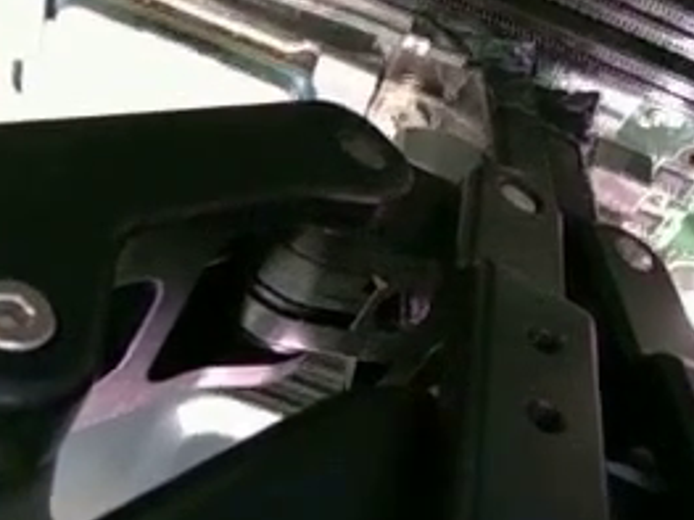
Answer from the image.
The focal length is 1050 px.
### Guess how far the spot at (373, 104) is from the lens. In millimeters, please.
About 157 mm.

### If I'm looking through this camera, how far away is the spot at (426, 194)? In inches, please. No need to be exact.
About 5 in.

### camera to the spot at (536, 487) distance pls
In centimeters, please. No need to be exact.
About 7 cm.

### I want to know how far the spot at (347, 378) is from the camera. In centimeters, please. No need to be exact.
About 12 cm.

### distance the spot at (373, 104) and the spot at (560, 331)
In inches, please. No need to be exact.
About 3 in.

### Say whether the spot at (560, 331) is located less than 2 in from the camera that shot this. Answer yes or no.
No.

